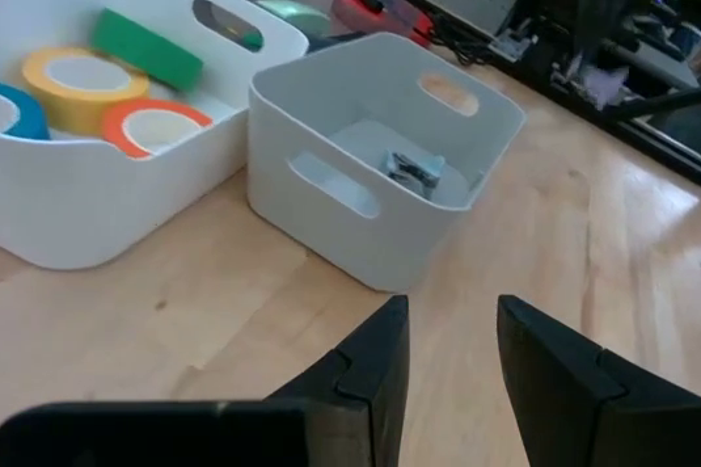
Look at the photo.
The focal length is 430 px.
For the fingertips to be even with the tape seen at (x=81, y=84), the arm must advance 16.2cm.
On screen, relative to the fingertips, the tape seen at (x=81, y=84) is higher.
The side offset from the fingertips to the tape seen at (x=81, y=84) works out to 20.3cm left.
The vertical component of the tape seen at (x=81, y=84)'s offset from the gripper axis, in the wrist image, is 5.4cm up.
